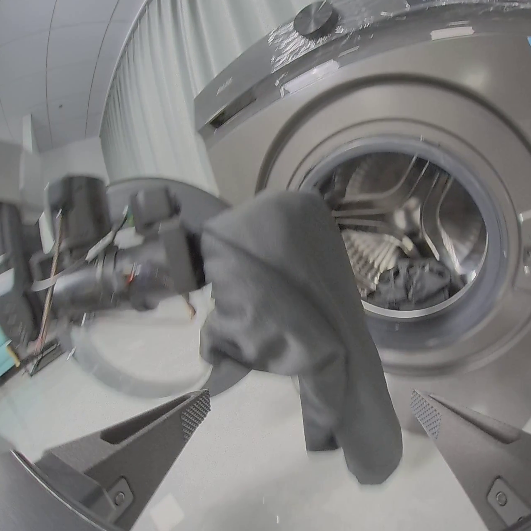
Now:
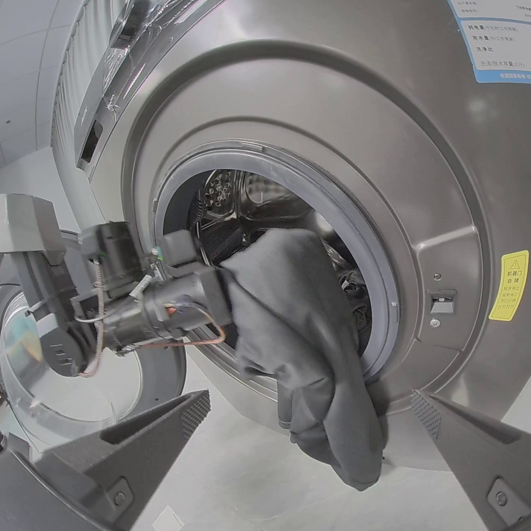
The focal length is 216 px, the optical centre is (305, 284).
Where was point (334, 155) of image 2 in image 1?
[480, 156]
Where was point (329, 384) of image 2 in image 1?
moved
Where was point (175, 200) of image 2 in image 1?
[329, 169]
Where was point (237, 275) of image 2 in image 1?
moved
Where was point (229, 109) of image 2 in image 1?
[411, 111]
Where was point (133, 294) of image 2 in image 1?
moved
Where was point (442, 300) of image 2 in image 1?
out of view
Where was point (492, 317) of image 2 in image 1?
out of view
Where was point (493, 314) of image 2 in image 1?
out of view
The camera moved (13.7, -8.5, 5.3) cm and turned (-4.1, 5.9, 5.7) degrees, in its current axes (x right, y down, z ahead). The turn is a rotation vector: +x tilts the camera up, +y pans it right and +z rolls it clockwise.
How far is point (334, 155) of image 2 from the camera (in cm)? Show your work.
In image 1: (480, 156)
Lens distortion: too large to triangulate
Estimated depth ≈ 12.5 cm
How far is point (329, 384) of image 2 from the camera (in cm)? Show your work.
In image 1: it moved, so can't triangulate
Estimated depth ≈ 20.1 cm
